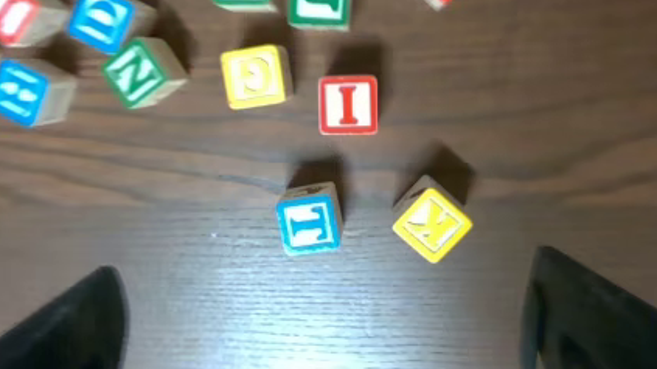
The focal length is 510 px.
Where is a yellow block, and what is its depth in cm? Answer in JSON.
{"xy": [253, 65], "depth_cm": 26.2}
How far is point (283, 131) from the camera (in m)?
0.295
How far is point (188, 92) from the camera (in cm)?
30.0
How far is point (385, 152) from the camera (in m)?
0.288
